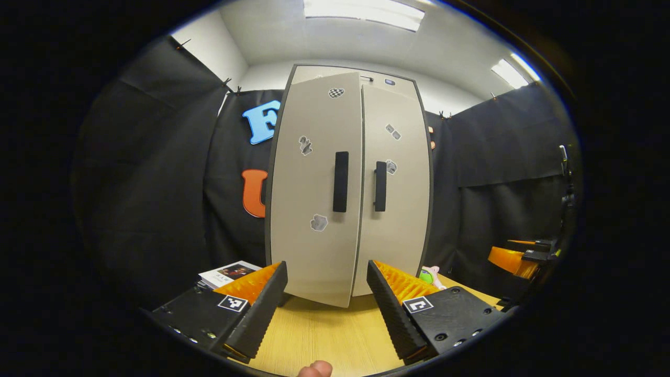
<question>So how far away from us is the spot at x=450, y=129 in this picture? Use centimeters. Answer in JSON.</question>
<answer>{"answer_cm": 104.4}</answer>
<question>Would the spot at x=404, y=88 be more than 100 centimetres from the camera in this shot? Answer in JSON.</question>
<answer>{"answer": false}</answer>
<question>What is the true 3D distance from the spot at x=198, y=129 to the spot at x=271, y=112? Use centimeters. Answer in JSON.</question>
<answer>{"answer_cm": 48.4}</answer>
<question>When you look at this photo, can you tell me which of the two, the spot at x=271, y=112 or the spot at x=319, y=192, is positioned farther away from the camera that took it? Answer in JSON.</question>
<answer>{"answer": "spot at x=271, y=112"}</answer>
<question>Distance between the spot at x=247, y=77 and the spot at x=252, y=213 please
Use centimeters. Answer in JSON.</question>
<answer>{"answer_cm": 137.8}</answer>
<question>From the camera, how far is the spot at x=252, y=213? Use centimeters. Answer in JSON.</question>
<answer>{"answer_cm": 84.1}</answer>
